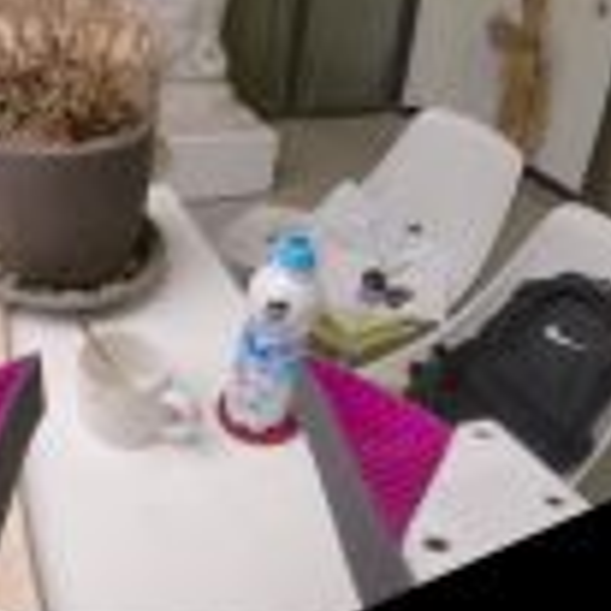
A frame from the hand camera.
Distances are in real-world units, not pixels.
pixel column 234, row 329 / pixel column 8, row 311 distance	11 in
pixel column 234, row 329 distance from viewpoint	24 in
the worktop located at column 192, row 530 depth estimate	16 in
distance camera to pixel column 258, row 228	52 in
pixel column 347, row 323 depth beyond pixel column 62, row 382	23 in
